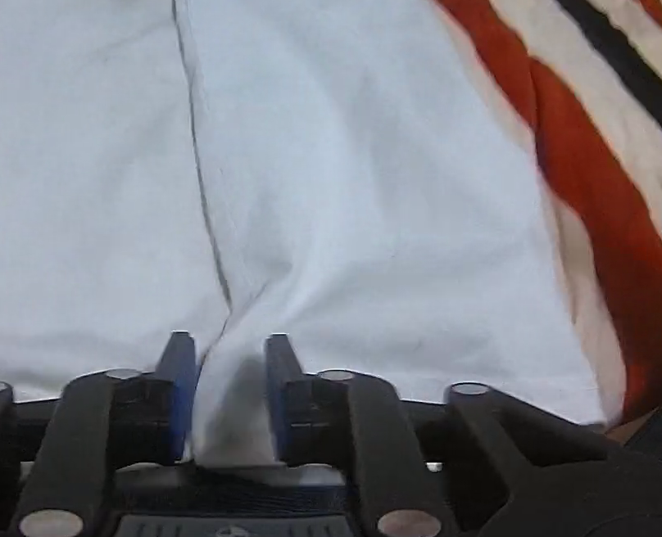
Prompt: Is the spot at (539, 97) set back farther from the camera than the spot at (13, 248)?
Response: Yes.

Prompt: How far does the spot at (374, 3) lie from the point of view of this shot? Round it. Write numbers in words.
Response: Fifteen inches.

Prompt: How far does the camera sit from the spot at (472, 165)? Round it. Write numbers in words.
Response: Twelve inches.

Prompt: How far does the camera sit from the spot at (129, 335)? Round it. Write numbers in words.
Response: Eight inches.

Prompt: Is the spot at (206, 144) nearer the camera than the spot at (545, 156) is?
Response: Yes.

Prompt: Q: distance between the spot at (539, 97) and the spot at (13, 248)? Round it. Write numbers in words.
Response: Fifteen inches.

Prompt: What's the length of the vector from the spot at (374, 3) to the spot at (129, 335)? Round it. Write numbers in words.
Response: Eleven inches.

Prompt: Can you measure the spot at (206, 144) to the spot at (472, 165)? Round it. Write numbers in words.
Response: Five inches.

